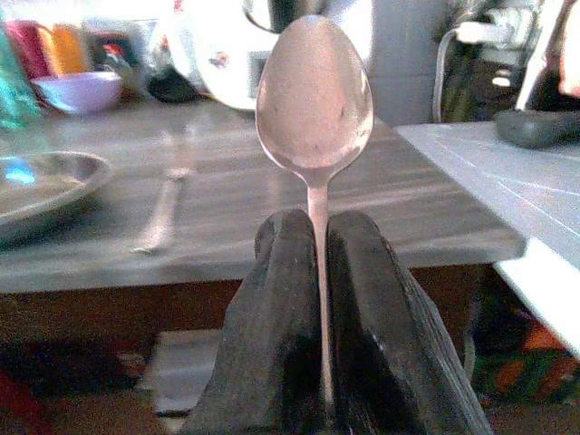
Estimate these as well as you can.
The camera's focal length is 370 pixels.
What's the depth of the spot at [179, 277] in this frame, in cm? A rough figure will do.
The depth is 25 centimeters.

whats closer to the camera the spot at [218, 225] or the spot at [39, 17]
The spot at [218, 225], it seems.

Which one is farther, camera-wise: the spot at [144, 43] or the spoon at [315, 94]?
Farther: the spot at [144, 43]

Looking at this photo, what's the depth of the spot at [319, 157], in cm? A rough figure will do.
Estimated at 12 centimeters.

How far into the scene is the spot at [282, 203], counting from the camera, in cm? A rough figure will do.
Somewhere near 33 centimeters.

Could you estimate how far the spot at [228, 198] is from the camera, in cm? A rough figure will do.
Roughly 35 centimeters from the viewpoint.

